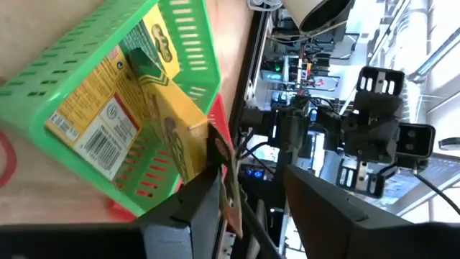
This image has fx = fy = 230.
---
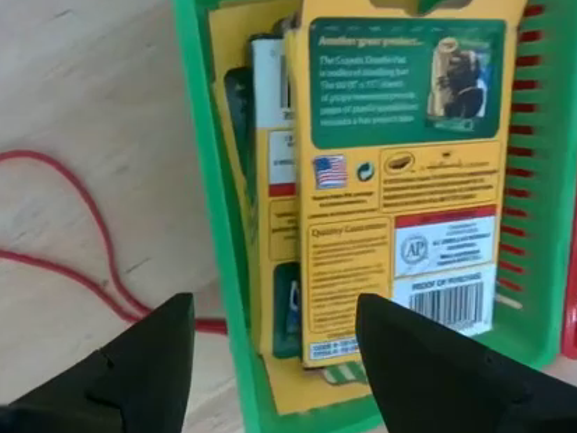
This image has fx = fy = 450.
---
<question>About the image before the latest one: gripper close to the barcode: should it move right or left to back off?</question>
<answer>right</answer>
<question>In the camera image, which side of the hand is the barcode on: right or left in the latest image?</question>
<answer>right</answer>
